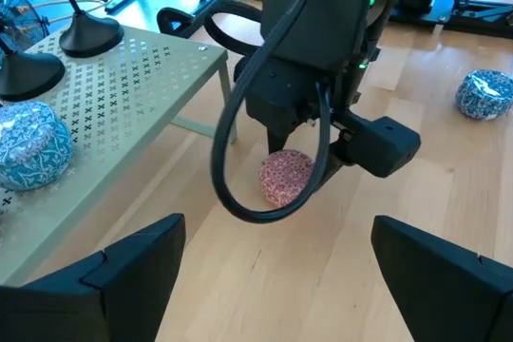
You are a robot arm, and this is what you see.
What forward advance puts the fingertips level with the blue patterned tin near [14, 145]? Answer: 93 millimeters.
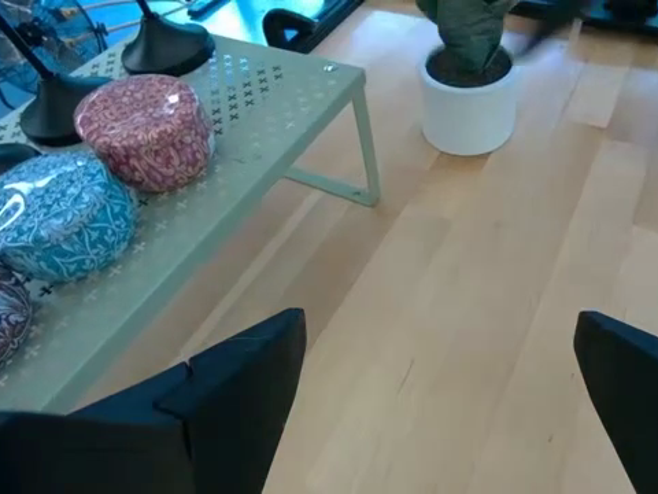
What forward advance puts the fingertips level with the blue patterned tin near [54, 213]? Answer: 91 millimeters.
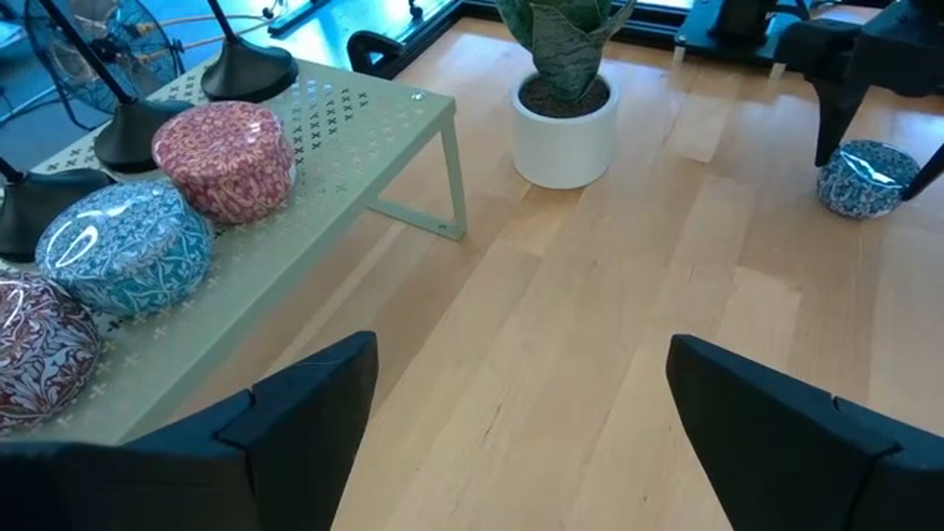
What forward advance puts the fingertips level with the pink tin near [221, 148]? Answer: 141 millimeters.
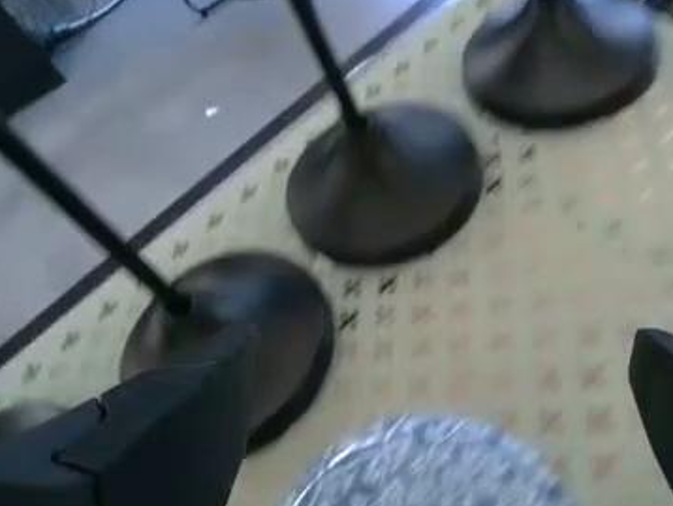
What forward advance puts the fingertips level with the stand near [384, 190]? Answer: 83 millimeters.
